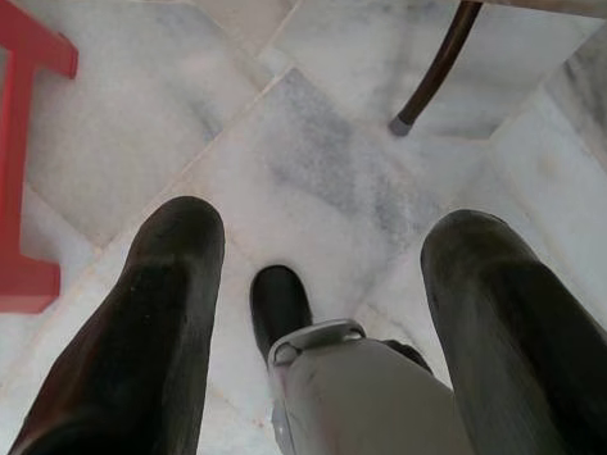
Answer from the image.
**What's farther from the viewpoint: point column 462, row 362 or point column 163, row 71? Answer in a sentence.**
Point column 163, row 71, it's more distant.

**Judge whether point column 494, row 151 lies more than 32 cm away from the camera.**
yep

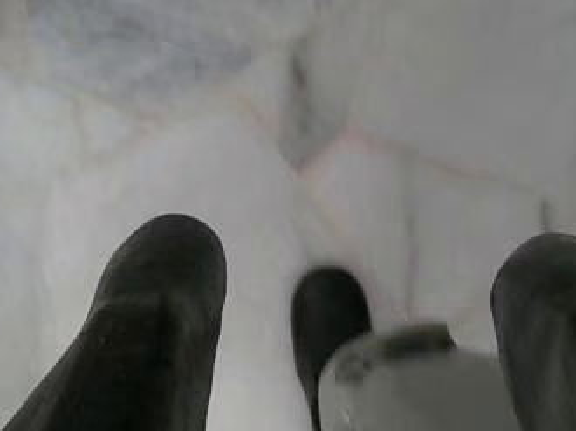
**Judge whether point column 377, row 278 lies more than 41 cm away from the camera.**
yep

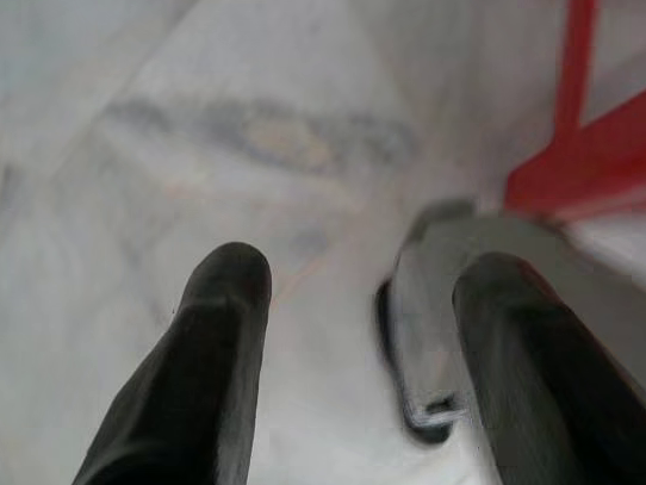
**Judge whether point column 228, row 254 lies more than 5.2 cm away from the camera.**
yep

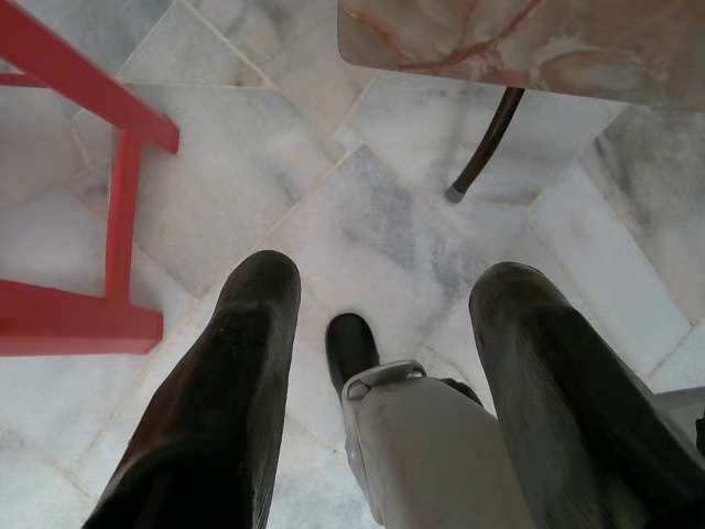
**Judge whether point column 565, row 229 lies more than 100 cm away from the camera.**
nope

